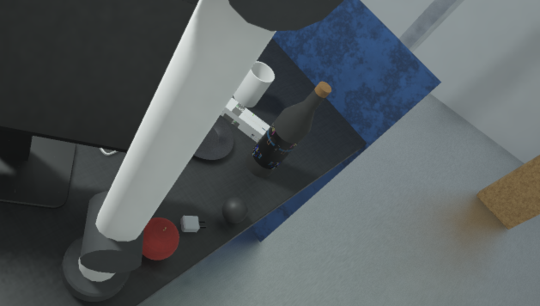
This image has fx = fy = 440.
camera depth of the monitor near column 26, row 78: 631 millimeters
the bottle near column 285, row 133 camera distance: 970 millimeters
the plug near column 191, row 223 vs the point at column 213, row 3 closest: the point at column 213, row 3
